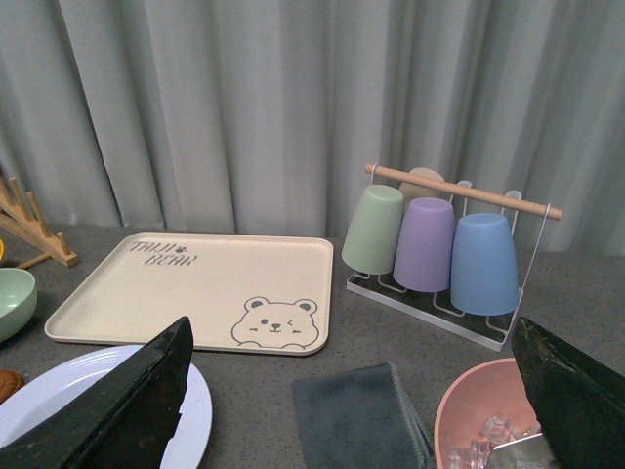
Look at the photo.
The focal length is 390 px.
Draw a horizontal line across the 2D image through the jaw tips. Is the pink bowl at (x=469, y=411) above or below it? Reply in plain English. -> The pink bowl at (x=469, y=411) appears below the jaw tips in the 2D image.
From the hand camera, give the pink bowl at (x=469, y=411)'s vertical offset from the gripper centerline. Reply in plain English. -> Seen from the wrist camera, the pink bowl at (x=469, y=411) sits off the gripper axis vertically, at 23.8 cm down.
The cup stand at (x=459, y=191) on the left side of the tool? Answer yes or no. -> No.
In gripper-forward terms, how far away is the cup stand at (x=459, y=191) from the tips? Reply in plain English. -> Only counting the approach direction, the cup stand at (x=459, y=191) is forward of the fingertip plane by 37.8 cm.
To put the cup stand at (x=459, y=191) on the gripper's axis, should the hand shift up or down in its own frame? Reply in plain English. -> To aim directly at the cup stand at (x=459, y=191), the end effector must shift, in its own frame, down.
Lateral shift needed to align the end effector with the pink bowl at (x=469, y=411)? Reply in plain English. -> To be in line with the pink bowl at (x=469, y=411), the fingertips should slide 13.2 cm to the right.
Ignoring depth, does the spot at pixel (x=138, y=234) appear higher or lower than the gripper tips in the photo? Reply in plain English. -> In the photo, the spot at pixel (x=138, y=234) appears higher than the gripper tips.
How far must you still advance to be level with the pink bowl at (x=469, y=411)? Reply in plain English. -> Depth-wise, along the approach, the pink bowl at (x=469, y=411) lies in front of the fingers by 14.7 cm.
